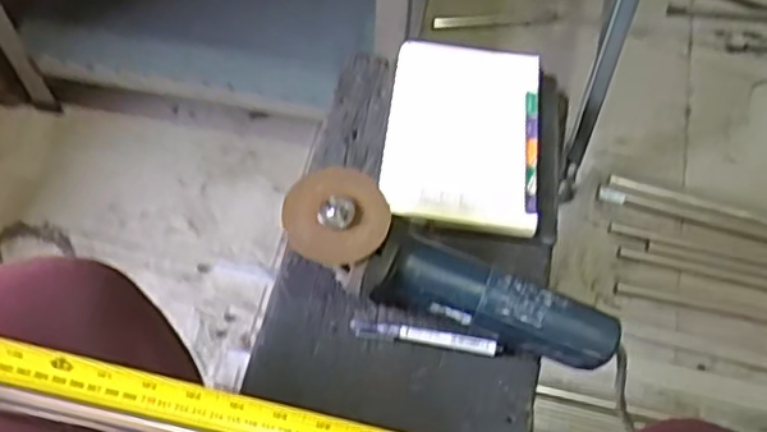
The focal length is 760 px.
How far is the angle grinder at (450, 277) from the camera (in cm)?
65.4
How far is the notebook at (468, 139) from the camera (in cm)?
76.8
